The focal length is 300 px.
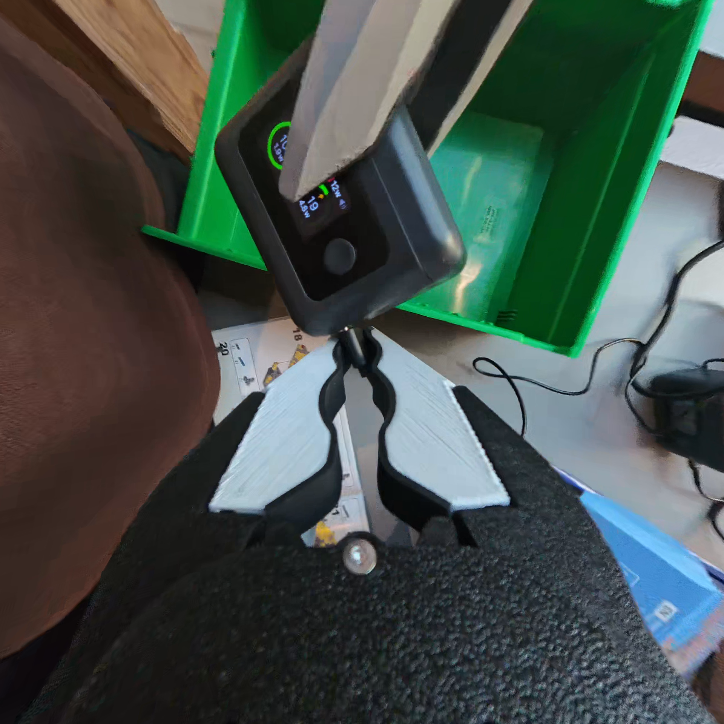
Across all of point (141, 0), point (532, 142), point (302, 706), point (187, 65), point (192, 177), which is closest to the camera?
point (302, 706)

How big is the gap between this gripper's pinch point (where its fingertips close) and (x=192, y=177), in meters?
0.194

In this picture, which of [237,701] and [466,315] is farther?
[466,315]

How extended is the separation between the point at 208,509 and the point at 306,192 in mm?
81

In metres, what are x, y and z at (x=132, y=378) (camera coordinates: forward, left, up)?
(0.164, 0.124, -0.009)

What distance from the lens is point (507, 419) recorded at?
29.5 cm

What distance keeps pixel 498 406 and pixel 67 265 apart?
31.8 cm

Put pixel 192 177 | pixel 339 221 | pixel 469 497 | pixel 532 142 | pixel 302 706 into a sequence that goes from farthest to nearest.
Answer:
pixel 532 142 → pixel 192 177 → pixel 339 221 → pixel 469 497 → pixel 302 706

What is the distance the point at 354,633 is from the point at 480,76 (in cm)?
16.5

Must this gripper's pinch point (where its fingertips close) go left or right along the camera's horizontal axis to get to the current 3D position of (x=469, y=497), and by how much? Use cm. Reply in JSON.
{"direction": "right", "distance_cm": 2.4}

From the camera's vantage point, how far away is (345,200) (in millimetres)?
86

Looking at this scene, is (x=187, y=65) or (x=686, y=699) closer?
(x=686, y=699)

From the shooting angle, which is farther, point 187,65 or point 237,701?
point 187,65

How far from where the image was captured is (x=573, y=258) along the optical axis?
216 millimetres

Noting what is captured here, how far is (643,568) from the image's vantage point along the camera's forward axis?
145 millimetres

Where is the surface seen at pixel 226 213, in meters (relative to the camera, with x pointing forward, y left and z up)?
(0.255, 0.114, 0.125)

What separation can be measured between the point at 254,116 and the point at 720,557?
0.517m

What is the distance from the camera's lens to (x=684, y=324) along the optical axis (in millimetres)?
281

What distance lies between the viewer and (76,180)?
141 mm

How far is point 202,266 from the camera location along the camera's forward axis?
0.287m

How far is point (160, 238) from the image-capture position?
0.193 meters

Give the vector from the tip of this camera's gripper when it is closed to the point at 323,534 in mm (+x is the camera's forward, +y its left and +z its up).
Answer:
(147, 38, -184)

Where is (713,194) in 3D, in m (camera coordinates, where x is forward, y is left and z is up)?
(0.269, -0.311, 0.148)

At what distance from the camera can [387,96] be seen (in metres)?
0.069

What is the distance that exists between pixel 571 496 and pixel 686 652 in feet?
0.655

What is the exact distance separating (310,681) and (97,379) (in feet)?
0.528

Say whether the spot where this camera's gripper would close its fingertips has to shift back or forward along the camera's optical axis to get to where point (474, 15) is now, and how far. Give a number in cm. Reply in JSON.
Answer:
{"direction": "back", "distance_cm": 5.6}
